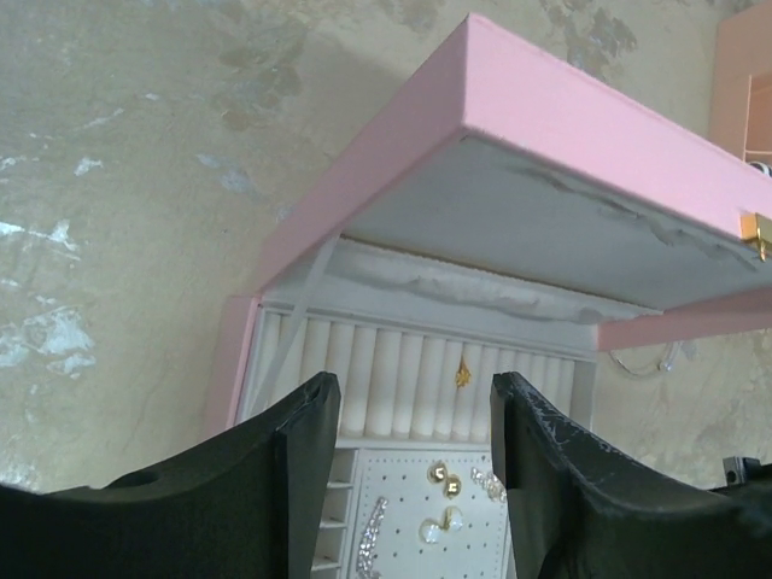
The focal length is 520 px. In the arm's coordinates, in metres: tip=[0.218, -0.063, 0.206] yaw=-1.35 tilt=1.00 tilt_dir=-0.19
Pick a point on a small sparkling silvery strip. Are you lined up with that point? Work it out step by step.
Small sparkling silvery strip: pixel (368, 542)
Going straight down, the gripper lands at: (293, 355)
Error right in the image: about 0.039 m
Error up in the image: about -0.097 m
Image right, in the arm's axes = (cos(yaw), sin(yaw)) = (cos(-1.35), sin(-1.35)) = (0.219, -0.976)
Image up, in the arm's axes = (-sin(yaw), cos(yaw)) = (0.976, 0.219)
Move = error right * image right + error up * image up = 0.039 * (0.219, -0.976) + (-0.097) * (0.976, 0.219) = (-0.086, -0.059) m
Goal = tip + move = (0.218, -0.063) + (-0.086, -0.059) = (0.132, -0.122) m
Length of the move = sqrt((-0.086)^2 + (-0.059)^2) = 0.104 m
Lined up (within 0.02 m)? 0.104 >= 0.02, so no
